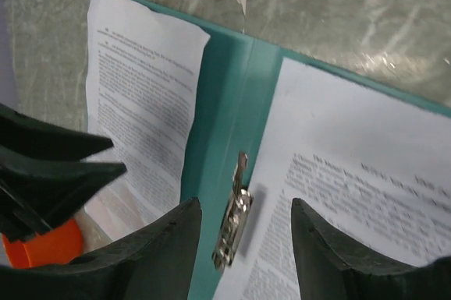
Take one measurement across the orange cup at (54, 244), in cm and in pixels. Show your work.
True span ≈ 12.5 cm
Opposite edges: (7, 256), (82, 238)
Span in the image = √((82 − 7)² + (256 − 238)²) = 77 px
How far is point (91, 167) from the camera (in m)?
0.256
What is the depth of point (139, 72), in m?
0.302
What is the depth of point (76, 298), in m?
0.050
